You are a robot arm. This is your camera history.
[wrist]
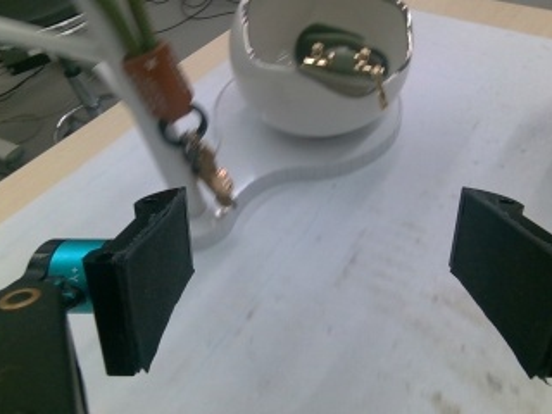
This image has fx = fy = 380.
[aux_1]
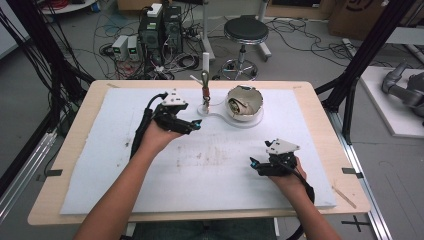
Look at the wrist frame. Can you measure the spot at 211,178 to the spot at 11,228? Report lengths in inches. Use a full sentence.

The direct distance between the spot at 211,178 and the spot at 11,228 works out to 6.8 in.

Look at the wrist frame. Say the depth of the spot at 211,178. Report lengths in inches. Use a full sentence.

The spot at 211,178 sits 9.5 in from the camera.

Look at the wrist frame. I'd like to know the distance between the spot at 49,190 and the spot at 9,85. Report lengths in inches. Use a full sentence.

The vector from the spot at 49,190 to the spot at 9,85 has a length of 68.3 in.

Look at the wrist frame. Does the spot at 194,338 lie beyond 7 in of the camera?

Yes.

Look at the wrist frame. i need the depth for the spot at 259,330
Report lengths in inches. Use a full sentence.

The spot at 259,330 lies at roughly 8.7 in from the camera.

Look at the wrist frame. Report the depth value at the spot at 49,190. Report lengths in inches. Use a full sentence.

Looking through the camera, the spot at 49,190 is about 12.3 in away.

